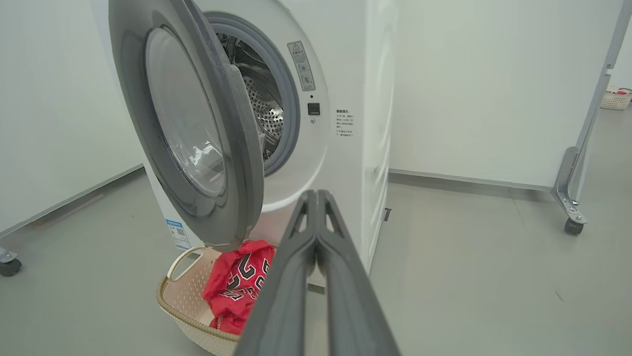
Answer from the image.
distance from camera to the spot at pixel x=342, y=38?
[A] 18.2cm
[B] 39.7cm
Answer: B
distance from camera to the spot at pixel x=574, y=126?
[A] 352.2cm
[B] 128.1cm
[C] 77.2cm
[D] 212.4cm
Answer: C
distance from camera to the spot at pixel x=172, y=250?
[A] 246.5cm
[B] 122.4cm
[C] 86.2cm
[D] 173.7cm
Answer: C
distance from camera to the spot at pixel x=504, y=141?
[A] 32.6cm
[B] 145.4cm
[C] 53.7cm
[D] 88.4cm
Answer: D
